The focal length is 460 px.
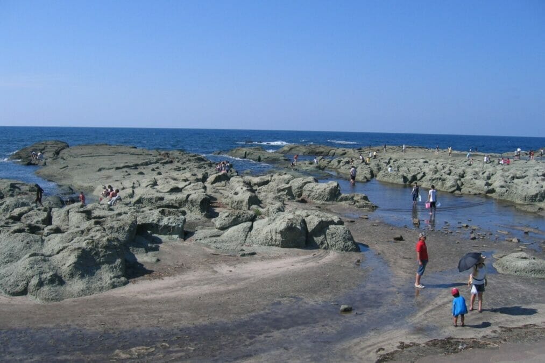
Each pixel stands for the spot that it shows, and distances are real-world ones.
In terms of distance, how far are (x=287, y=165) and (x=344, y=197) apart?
1232 inches

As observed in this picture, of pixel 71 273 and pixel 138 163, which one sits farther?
pixel 138 163

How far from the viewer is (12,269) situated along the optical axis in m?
12.4

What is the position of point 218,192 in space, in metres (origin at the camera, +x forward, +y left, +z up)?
(28.66, 3.36, -0.67)

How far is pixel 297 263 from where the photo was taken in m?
15.4

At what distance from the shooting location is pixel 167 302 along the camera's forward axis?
38.8ft

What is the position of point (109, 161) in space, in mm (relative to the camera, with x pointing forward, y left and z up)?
(49156, 17446, 2130)

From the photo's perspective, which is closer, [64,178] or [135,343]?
[135,343]

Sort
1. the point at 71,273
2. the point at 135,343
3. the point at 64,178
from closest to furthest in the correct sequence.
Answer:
the point at 135,343 → the point at 71,273 → the point at 64,178

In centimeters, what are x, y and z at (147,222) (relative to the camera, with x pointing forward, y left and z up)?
(1706, 466, -152)

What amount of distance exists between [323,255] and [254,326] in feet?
20.6

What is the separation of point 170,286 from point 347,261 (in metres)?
6.31

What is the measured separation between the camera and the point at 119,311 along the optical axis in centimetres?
1118

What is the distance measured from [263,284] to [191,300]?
2294 mm

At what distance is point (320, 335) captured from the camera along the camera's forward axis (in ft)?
33.6

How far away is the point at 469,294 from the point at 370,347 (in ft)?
15.7

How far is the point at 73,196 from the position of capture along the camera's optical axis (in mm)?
31891

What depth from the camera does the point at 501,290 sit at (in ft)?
44.1

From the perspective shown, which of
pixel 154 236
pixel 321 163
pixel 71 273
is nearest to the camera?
pixel 71 273

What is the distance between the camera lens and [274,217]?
1800 centimetres

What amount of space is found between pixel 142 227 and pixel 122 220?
1.08 metres

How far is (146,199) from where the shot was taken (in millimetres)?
22984

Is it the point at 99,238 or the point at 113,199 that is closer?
the point at 99,238
